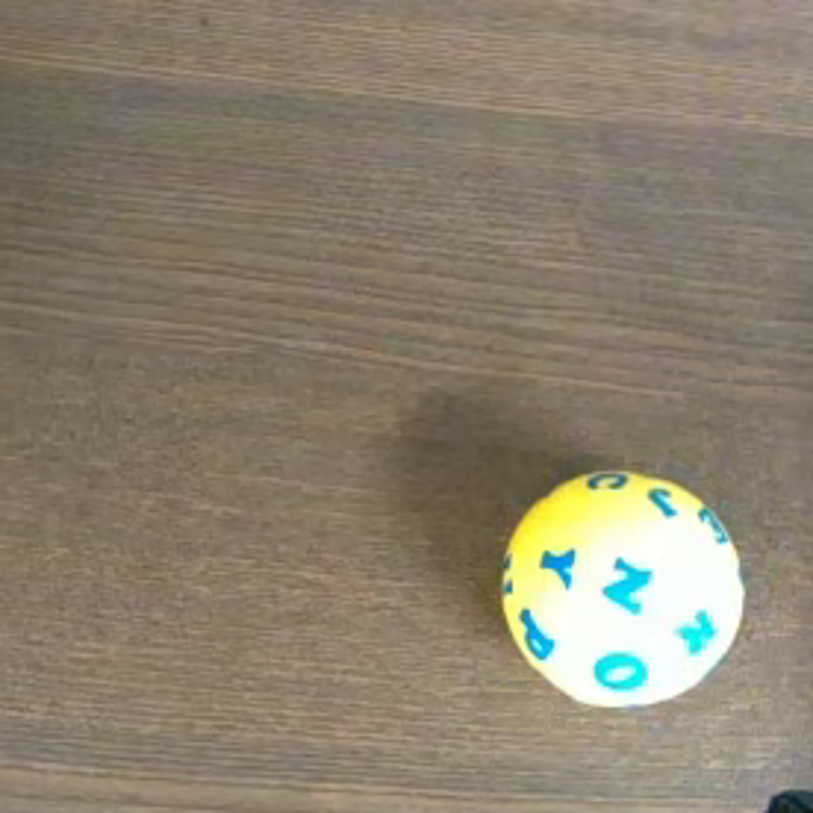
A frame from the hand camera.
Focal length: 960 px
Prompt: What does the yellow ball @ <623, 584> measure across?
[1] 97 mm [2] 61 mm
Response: 2

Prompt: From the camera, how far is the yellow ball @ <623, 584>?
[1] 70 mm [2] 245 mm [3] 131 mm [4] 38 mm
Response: 2

